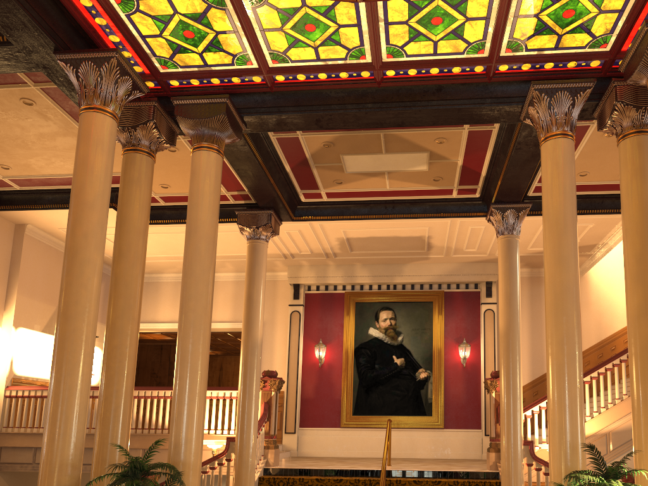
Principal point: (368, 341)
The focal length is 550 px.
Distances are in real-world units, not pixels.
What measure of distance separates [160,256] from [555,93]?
33.9 feet

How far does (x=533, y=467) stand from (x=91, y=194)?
26.2 ft

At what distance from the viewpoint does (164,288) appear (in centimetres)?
1491

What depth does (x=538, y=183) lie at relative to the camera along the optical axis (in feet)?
29.3

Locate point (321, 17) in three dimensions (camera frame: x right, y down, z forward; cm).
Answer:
(-49, -314, 534)

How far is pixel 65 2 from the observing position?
513 centimetres

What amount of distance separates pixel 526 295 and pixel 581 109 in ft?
26.2

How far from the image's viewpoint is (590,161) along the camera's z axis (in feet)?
26.8

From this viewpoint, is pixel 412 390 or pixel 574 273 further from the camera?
pixel 412 390

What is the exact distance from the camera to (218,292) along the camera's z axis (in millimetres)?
14757

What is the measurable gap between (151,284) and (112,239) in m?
2.87

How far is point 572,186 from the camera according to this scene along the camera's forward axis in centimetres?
580

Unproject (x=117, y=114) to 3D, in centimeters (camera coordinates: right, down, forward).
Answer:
(-260, -233, 566)

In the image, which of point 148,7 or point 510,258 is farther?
point 510,258

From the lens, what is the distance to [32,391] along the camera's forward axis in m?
10.7

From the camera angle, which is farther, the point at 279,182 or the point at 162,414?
the point at 162,414

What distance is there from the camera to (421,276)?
13709mm

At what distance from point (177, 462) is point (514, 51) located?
5512mm

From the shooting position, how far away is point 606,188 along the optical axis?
909 centimetres

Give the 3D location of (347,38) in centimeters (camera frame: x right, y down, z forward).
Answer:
(-25, -310, 563)

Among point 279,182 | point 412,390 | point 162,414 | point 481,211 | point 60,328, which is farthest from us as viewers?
point 162,414

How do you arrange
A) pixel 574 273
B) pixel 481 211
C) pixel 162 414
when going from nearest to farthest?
1. pixel 574 273
2. pixel 481 211
3. pixel 162 414

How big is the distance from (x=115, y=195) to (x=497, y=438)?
7864 millimetres
